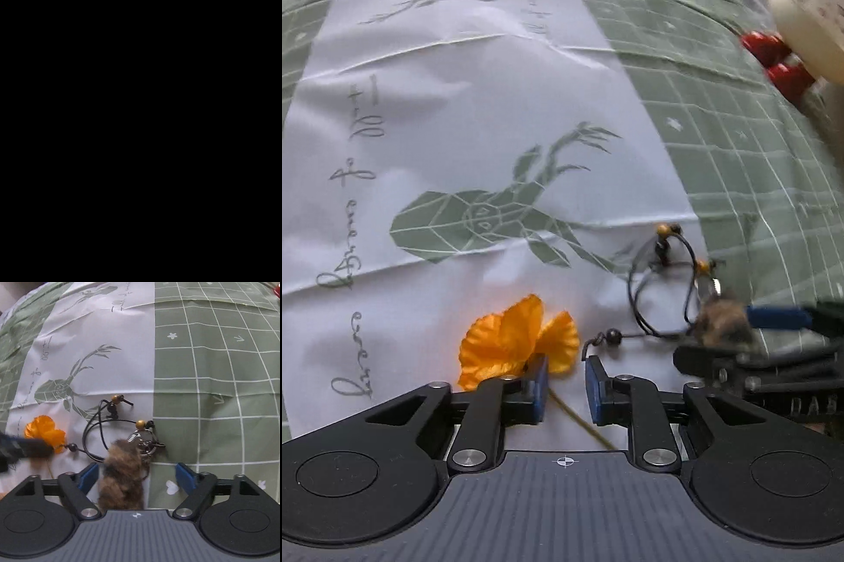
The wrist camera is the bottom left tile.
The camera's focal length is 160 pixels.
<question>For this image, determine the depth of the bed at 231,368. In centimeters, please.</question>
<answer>16.7 cm</answer>
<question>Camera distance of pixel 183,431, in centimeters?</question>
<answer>15.9 cm</answer>
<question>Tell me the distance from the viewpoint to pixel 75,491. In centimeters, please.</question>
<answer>6.9 cm</answer>
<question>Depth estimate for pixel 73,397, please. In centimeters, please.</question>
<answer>20.6 cm</answer>
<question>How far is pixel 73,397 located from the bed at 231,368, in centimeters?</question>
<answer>20.9 cm</answer>
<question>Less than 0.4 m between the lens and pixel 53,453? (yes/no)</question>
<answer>yes</answer>
